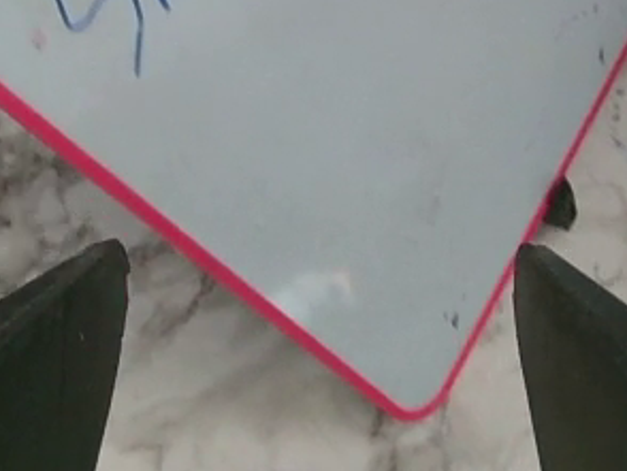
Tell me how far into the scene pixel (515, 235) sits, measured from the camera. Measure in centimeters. About 41.2 cm from the camera.
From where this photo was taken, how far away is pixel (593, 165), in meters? 0.468 m from the camera.
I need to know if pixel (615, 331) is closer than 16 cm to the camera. yes
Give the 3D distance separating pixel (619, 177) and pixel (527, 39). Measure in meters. ~0.119 m
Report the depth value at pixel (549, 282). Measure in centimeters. Looks like 12.1 cm.
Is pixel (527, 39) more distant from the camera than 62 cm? no
